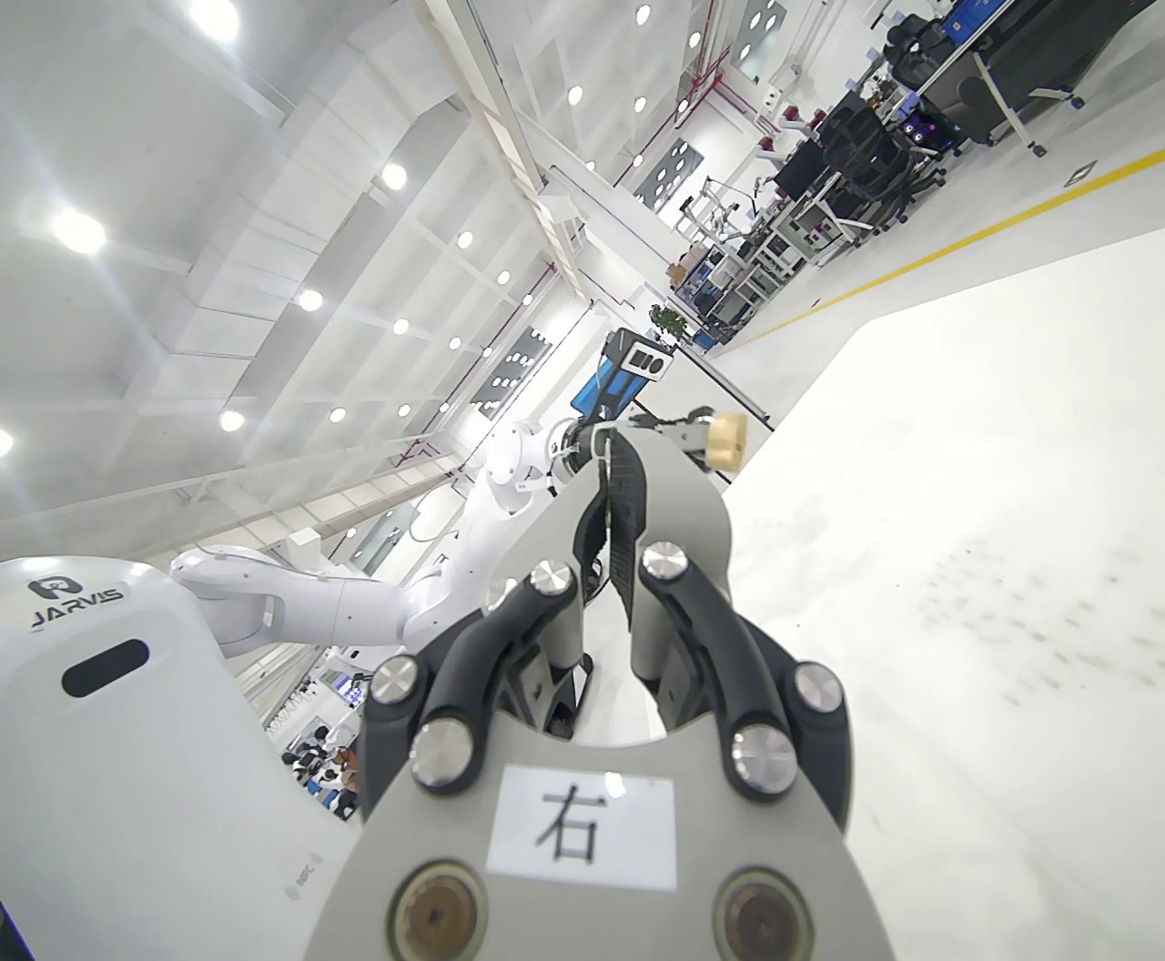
How long is the white label at pixel (560, 825), as best you can tell? In centimetres, please.
2.2
